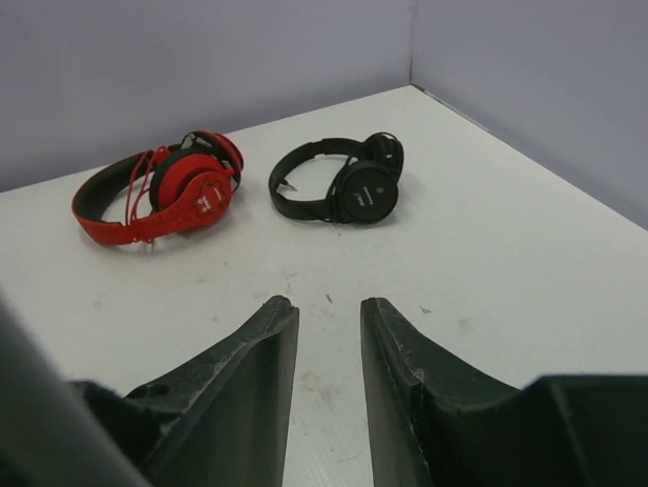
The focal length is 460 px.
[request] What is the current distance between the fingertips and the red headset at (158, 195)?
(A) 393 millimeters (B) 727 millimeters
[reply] A
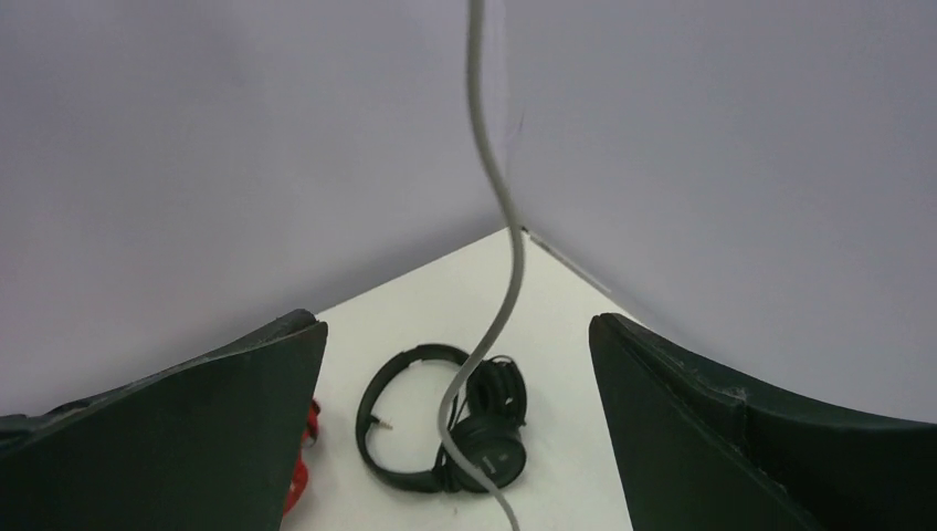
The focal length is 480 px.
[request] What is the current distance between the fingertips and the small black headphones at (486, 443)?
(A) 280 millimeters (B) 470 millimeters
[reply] A
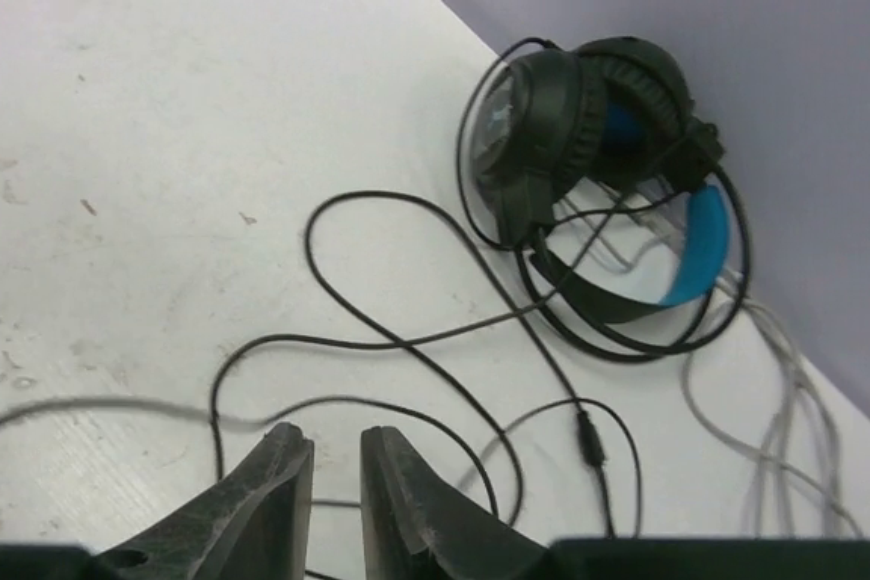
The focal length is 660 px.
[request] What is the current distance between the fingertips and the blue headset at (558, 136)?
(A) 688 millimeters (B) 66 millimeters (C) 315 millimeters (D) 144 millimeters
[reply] C
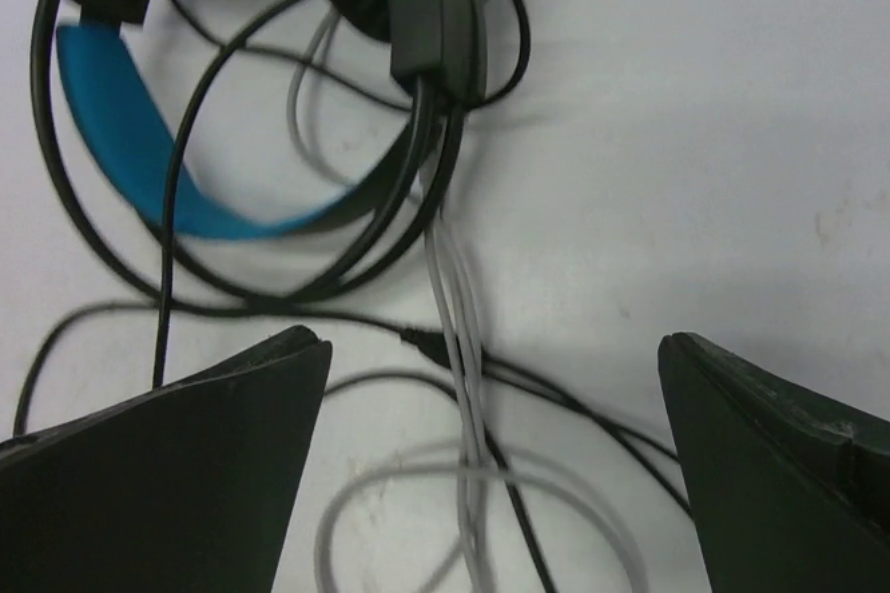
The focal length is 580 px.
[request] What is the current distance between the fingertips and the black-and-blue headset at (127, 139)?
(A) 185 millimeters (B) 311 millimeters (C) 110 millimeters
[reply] A
